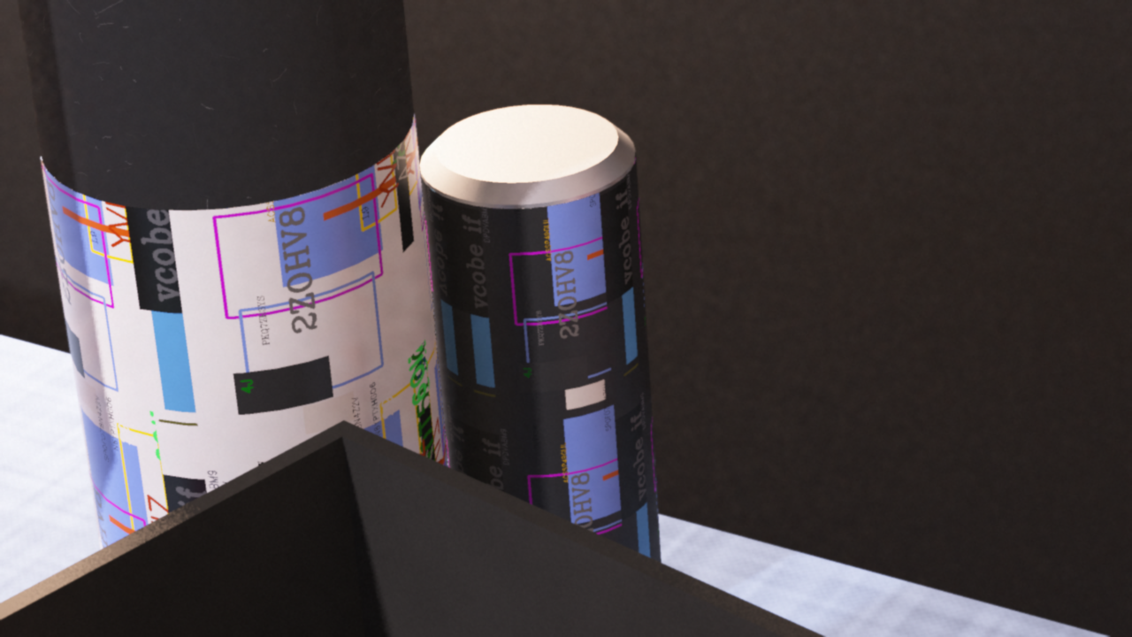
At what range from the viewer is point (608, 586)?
2.229 ft

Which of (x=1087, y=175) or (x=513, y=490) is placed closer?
(x=513, y=490)

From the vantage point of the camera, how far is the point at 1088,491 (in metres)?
1.060

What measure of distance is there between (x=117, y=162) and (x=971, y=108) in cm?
35.3

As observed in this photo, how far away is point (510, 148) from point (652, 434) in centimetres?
8.7

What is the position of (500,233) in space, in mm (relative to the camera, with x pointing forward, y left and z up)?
(805, 16, 20)

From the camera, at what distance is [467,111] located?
113.5 cm

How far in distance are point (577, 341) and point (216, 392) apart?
0.096m

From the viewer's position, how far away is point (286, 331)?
0.767 metres

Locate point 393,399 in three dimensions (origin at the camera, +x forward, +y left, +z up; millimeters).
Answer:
(793, 41, -19)

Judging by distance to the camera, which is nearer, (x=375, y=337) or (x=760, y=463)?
(x=375, y=337)

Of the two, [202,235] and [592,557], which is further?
[202,235]

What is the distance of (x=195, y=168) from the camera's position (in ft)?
2.448

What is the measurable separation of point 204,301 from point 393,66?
6.9 centimetres

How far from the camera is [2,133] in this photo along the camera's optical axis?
1.268 m

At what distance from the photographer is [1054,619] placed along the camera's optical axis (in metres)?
1.089

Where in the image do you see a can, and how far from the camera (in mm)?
[545, 315], 814 mm

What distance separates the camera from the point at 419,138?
1.152 metres
